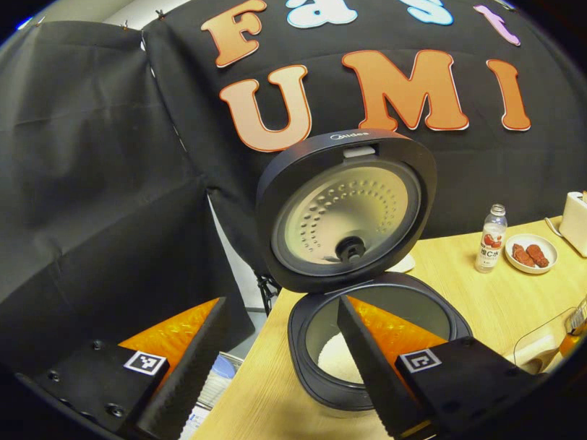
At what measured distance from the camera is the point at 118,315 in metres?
0.455

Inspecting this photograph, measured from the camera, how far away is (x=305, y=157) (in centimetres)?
19.5

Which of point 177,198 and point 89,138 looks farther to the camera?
point 177,198

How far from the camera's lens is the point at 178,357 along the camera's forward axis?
7.4 centimetres

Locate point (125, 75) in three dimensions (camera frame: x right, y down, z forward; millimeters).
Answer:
(-674, -662, 565)

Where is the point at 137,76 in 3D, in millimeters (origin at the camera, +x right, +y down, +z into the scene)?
(-658, -696, 629)

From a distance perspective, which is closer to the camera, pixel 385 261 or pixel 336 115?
pixel 385 261

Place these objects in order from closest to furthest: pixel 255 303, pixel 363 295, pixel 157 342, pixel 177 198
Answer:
pixel 157 342 < pixel 363 295 < pixel 177 198 < pixel 255 303

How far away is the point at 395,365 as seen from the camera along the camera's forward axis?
71 mm

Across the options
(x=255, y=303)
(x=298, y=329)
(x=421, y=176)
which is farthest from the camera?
(x=255, y=303)

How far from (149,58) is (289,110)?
2.687 ft

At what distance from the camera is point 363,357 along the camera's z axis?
0.093 meters

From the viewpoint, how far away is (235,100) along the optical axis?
0.728 meters

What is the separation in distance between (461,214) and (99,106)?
1.309m

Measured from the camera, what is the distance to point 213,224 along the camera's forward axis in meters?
1.034

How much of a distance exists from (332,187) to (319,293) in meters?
0.215

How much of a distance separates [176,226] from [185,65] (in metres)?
0.797

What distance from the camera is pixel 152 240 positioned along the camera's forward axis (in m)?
0.650

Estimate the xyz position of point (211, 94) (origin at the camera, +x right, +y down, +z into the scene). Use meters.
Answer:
(-0.323, -0.573, 0.755)

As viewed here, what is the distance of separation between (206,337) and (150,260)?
26.46 inches

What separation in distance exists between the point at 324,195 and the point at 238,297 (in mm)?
1163

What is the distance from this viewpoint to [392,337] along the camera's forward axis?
95mm
